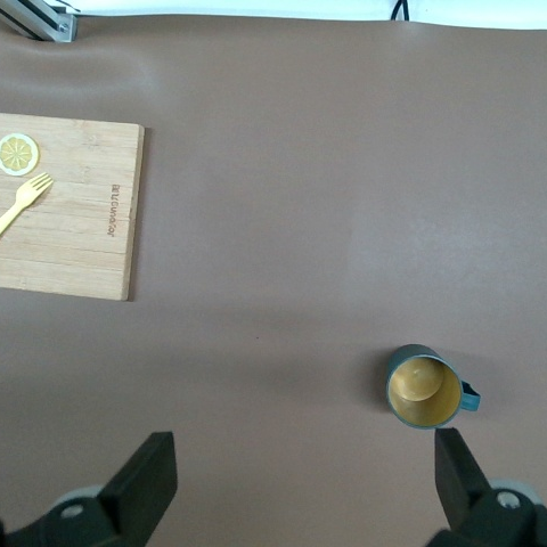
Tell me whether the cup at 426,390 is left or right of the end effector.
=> Right.
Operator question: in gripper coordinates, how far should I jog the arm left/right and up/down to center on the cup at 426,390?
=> Right 0.130 m and down 0.134 m.
